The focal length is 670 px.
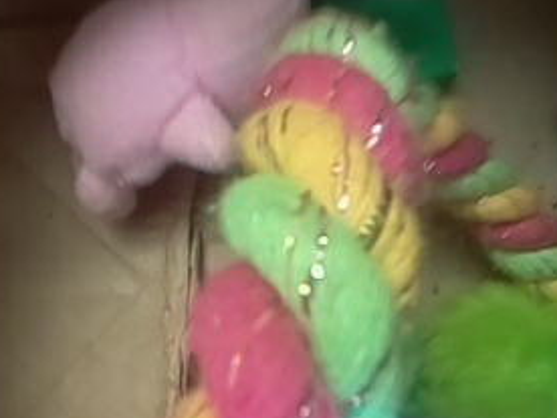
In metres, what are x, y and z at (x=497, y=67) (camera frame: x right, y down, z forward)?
(0.061, -0.039, 0.192)

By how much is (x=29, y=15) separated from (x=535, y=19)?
0.146 meters

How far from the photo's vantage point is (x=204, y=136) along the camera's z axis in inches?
5.95

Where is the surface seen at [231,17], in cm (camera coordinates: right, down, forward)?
(-1.0, -4.2, 14.9)

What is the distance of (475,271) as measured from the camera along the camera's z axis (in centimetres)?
18.1

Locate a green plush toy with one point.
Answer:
[537,368]

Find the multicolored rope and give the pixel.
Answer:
(303,374)

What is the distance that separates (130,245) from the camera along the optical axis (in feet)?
0.631

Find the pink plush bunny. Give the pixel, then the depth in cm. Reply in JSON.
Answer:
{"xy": [156, 81], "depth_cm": 15.1}

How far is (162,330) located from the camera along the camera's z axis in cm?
18.8

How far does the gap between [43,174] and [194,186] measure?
0.153 ft

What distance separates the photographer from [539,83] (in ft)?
0.624

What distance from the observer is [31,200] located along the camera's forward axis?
19.6 cm

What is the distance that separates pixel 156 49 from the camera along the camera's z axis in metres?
0.150

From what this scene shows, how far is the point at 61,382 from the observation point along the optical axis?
18.7 centimetres
